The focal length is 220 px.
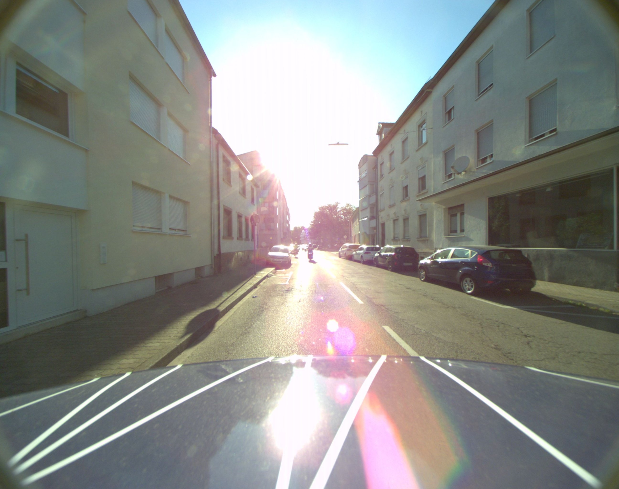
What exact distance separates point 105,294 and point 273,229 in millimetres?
32680

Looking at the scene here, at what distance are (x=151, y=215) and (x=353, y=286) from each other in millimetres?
7427

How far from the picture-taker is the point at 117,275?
5.11m

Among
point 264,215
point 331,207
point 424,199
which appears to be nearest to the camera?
point 424,199

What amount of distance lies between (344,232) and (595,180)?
57240mm

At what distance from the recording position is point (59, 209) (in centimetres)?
394

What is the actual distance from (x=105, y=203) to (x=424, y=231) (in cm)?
1624

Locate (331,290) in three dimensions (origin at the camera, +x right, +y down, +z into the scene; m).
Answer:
(0.81, 1.67, 8.35)

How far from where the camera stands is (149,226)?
637 centimetres

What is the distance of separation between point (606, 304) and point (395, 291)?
5262 millimetres

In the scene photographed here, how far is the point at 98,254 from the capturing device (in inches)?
182

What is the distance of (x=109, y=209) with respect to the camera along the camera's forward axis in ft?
16.1

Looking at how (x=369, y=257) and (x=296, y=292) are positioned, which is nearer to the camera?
(x=296, y=292)

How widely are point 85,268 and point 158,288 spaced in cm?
277

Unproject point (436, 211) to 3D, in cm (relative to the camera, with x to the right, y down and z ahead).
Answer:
(779, -219, 1342)

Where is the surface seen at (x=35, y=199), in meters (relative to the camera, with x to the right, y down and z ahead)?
(-4.53, -0.77, 3.58)

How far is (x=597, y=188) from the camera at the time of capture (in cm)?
674

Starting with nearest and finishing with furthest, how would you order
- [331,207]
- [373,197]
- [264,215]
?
[373,197] < [264,215] < [331,207]

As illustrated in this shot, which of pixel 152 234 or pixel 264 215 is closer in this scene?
pixel 152 234

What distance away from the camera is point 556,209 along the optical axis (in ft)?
35.6

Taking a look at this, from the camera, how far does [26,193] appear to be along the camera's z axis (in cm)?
348

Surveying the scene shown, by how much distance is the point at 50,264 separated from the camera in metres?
3.98
